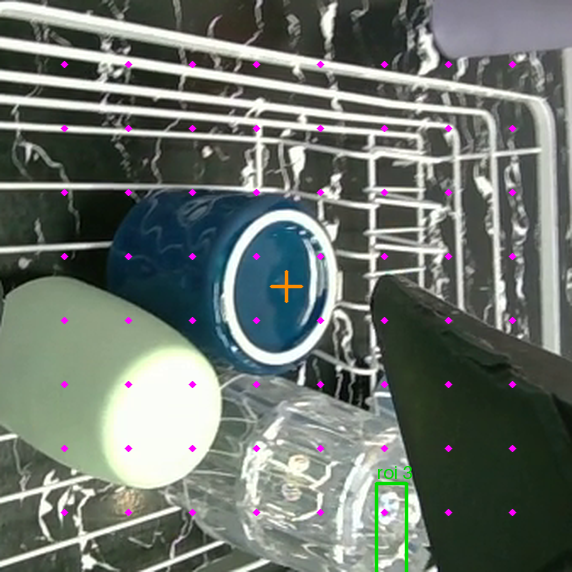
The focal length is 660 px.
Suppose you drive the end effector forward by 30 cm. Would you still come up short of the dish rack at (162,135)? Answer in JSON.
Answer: {"value": false}
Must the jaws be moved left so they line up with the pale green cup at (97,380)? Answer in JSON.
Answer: {"value": true}
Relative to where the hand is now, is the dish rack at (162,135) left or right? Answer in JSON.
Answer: {"value": "left"}
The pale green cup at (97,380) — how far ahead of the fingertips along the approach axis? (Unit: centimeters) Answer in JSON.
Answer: {"value_cm": 2.0}
